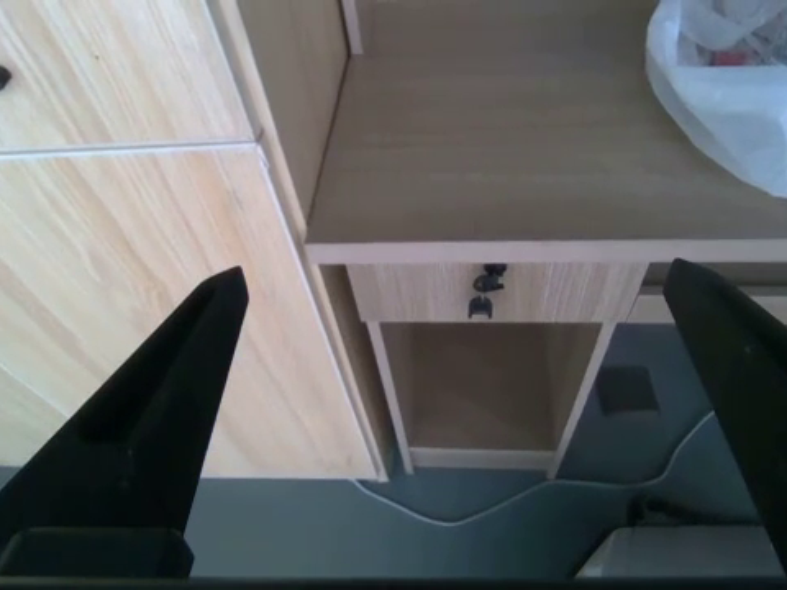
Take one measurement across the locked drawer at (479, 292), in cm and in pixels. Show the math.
Physical span ≈ 28.5 cm
Endpoints: (354, 292), (636, 292)
Apparent span = 636 - 354 = 282 px
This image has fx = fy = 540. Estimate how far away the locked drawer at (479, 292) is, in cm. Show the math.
Depth = focal length · physical span / apparent span = 540 · 28.5 / 282 = 54.6 cm
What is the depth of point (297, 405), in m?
0.738
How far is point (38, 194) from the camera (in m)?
0.451
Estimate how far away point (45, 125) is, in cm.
39.9
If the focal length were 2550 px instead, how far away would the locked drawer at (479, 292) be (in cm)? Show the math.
Depth = focal length · physical span / apparent span = 2550 · 28.5 / 282 = 257.7 cm
